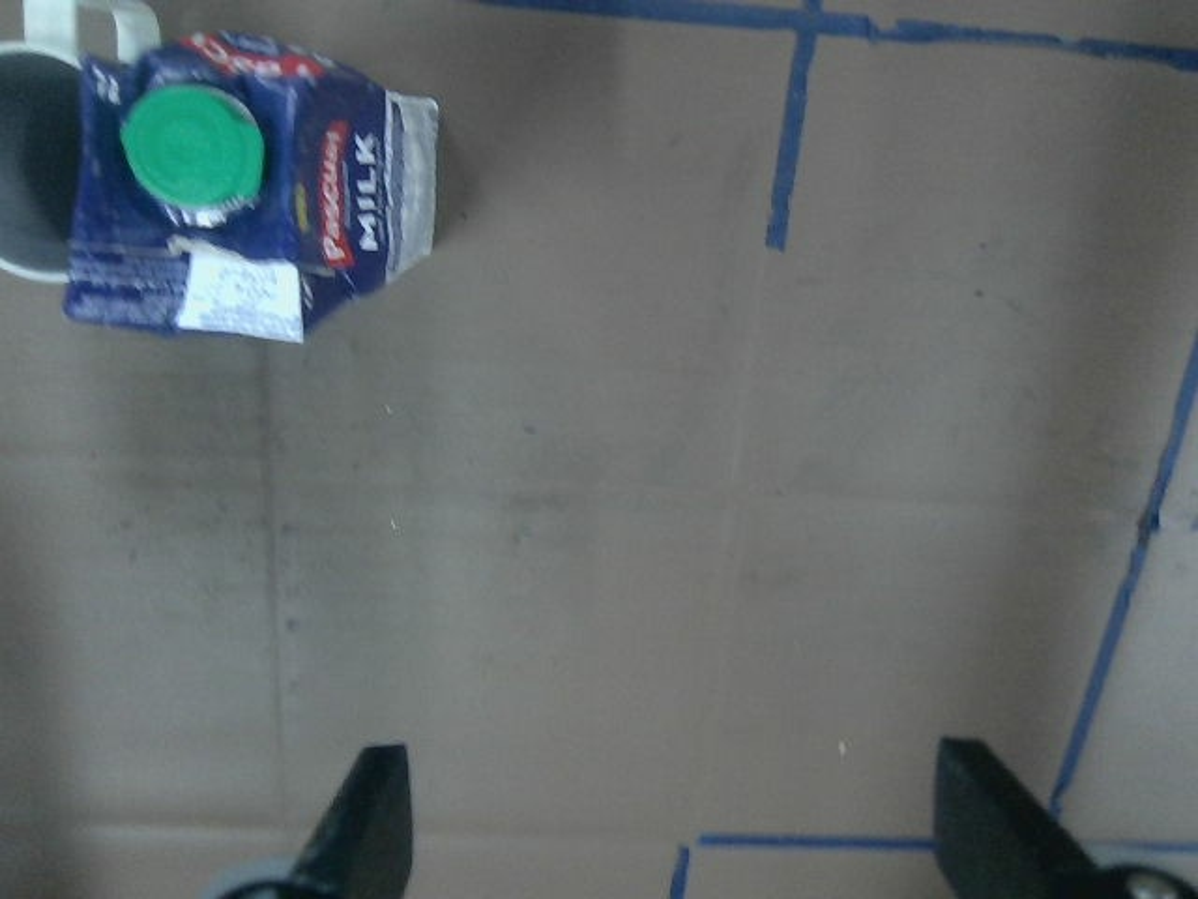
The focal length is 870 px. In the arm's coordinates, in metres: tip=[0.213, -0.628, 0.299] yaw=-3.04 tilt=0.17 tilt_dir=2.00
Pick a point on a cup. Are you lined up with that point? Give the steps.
Cup: at (40, 66)
Going straight down, the gripper lands at: (596, 412)
Error right in the picture ≈ -0.201 m
Error up in the picture ≈ 0.157 m
Picture right, in the arm's axes = (cos(yaw), sin(yaw)) = (cos(-3.04), sin(-3.04)) = (-0.995, -0.101)
Picture up, in the arm's axes = (-sin(yaw), cos(yaw)) = (0.101, -0.995)
Move = error right × picture right + error up × picture up = -0.201 × (-0.995, -0.101) + 0.157 × (0.101, -0.995) = (0.216, -0.136) m
Target = tip + move = (0.213, -0.628) + (0.216, -0.136) = (0.429, -0.764) m
Distance to move = √(0.216² + (-0.136)²) = 0.255 m
Lined up (within 0.02 m)? 0.255 ≥ 0.02, so no
